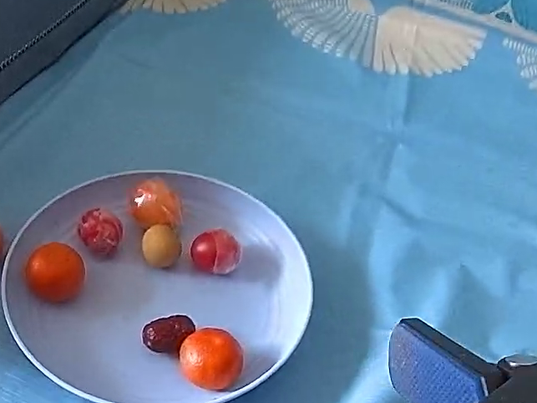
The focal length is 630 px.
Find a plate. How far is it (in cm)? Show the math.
Location: (276, 282)
Endpoints: (4, 261), (308, 321)
Apparent size = √((308 − 4)² + (321 − 261)²) = 310 px
Physical size ≈ 19.6 cm
Depth = focal length × physical size ÷ apparent size = 630 × 19.6 ÷ 310 = 39.8 cm
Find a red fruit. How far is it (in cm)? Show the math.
Location: (215, 252)
Endpoints: (190, 246), (241, 256)
Apparent size = √((241 − 190)² + (256 − 246)²) = 52 px
Physical size ≈ 3.4 cm
Depth = focal length × physical size ÷ apparent size = 630 × 3.4 ÷ 52 = 41.2 cm
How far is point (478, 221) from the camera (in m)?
0.467
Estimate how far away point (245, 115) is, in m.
0.560
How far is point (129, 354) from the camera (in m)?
0.368
